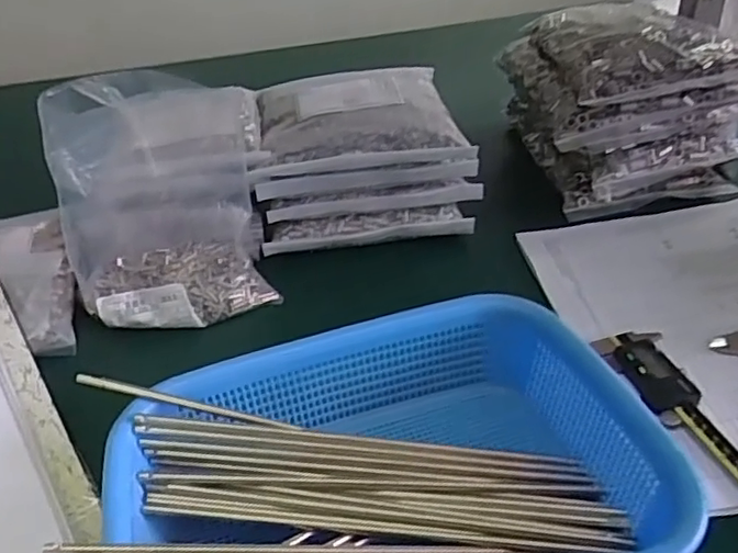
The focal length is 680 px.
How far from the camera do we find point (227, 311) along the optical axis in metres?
0.565

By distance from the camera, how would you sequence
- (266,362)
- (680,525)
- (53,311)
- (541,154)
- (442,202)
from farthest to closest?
(541,154) > (442,202) > (53,311) > (266,362) > (680,525)

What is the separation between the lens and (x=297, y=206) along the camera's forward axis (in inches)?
23.86

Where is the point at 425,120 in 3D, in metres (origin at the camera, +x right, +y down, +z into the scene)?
(0.048, -0.135, 0.590)

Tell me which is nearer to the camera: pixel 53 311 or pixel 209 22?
pixel 53 311

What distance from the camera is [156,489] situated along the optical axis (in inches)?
15.07

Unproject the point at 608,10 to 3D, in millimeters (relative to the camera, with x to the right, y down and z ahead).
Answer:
(226, -252, 660)

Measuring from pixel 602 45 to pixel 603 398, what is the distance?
333 mm

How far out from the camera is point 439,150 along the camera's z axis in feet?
1.894

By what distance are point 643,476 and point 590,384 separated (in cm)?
5.9

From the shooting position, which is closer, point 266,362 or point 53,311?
point 266,362

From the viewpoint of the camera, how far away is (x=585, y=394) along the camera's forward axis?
414 mm

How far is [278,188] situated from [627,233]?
1.023ft

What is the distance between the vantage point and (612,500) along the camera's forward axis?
0.394 m

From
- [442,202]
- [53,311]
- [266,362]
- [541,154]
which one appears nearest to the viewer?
[266,362]

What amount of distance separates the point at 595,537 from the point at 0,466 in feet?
1.187

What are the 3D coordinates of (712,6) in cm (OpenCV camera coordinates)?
(30.4, -24.1, 62.8)

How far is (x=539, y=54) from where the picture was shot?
2.200ft

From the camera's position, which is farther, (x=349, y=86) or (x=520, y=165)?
(x=520, y=165)

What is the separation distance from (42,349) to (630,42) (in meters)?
0.542

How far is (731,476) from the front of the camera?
16.44 inches

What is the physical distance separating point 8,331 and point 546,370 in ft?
1.313

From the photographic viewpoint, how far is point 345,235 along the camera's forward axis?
624mm
